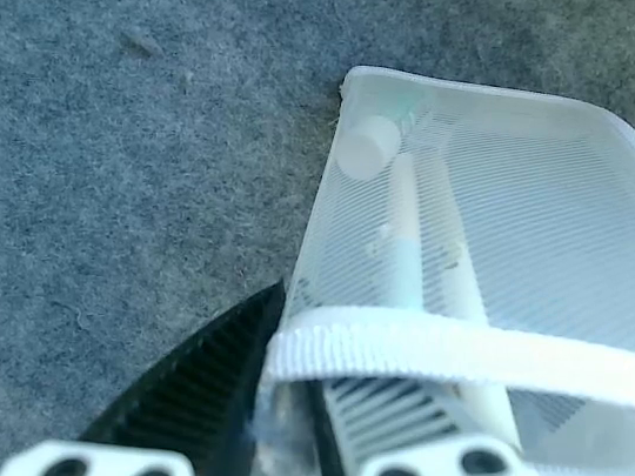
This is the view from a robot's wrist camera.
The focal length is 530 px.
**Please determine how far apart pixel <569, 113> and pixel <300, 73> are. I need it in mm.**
152

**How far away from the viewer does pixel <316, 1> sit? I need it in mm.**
268

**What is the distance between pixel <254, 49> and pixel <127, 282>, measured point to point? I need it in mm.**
133

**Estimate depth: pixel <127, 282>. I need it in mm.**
262

